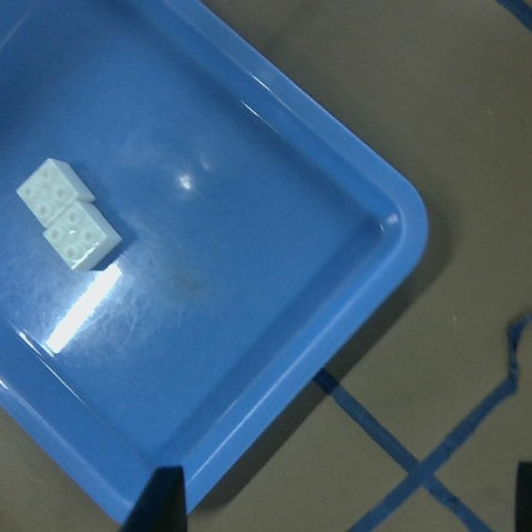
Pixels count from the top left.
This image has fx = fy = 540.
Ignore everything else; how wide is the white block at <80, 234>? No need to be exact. 37 millimetres
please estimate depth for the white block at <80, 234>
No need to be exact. 339 millimetres
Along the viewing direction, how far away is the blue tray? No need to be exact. 340 millimetres
